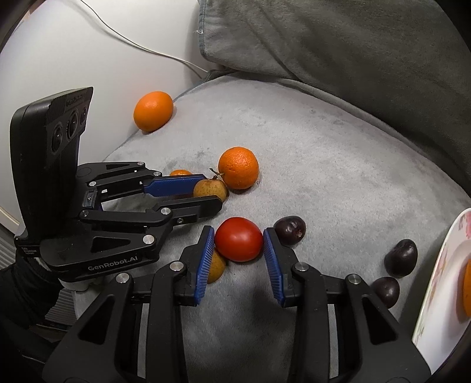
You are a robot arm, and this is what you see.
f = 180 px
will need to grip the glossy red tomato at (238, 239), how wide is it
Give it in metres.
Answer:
Approx. 0.032 m.
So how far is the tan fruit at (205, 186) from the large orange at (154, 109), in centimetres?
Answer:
Approx. 18.7 cm.
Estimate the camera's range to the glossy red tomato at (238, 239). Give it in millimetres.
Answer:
Approx. 111 mm.
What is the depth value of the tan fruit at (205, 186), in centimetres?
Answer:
Approx. 15.1 cm.
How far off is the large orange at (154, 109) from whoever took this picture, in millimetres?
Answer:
Approx. 249 mm.
